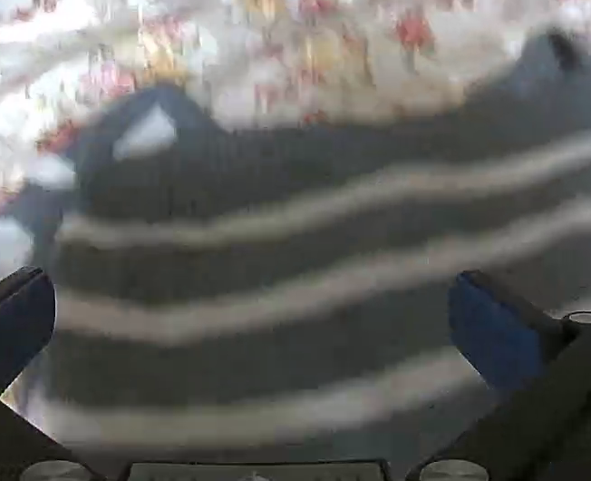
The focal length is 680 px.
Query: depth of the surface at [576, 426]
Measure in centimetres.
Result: 7.6 cm
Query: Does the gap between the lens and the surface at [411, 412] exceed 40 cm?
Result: no
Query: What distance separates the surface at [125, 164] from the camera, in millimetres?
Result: 251 mm
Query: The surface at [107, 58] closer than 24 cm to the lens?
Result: no
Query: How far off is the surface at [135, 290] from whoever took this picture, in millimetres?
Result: 208 mm
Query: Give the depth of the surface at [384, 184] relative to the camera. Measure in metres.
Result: 0.243 m
